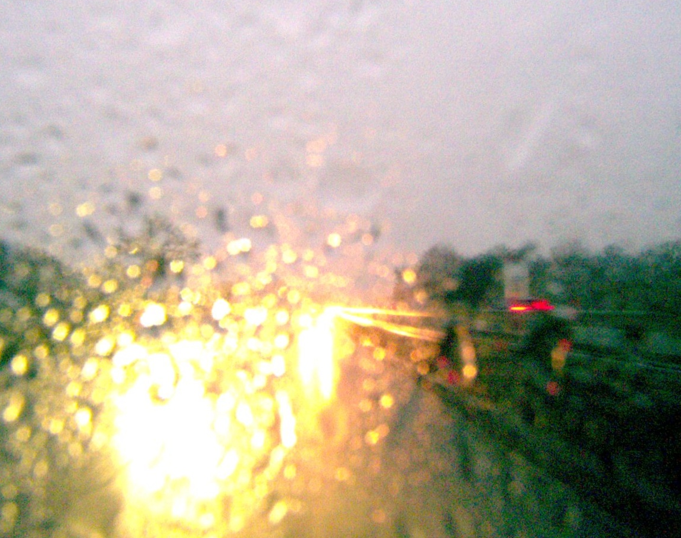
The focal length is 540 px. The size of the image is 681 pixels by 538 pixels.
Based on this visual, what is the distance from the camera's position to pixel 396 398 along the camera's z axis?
31.5 feet

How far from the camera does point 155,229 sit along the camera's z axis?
143 ft

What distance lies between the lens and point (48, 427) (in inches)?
295

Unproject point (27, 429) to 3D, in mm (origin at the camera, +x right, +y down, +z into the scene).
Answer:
(-4585, 2336, 7367)

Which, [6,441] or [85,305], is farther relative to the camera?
[85,305]

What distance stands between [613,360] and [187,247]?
135ft

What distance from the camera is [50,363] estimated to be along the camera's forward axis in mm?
16716

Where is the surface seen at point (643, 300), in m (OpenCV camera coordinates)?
(23.93, 2.73, 45.60)

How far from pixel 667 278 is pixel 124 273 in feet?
131

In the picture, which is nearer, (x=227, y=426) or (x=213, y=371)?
(x=227, y=426)

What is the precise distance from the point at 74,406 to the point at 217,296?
67817 mm

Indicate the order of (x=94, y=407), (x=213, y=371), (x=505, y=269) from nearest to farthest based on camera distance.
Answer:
(x=94, y=407)
(x=213, y=371)
(x=505, y=269)

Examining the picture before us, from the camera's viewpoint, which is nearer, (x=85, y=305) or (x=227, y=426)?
(x=227, y=426)

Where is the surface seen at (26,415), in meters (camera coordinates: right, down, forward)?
(-5.12, 2.38, 8.22)

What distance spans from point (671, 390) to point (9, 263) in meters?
59.5

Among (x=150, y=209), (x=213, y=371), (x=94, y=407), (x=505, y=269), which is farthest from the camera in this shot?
(x=505, y=269)

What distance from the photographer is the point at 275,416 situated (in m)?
7.86

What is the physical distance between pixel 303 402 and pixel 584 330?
464 centimetres

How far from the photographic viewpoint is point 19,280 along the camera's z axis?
55.1m

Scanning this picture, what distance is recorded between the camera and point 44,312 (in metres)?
55.9

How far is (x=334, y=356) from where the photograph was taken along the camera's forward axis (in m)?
17.1

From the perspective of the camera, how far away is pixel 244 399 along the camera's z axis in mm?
9643

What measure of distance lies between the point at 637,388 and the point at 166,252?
137 feet
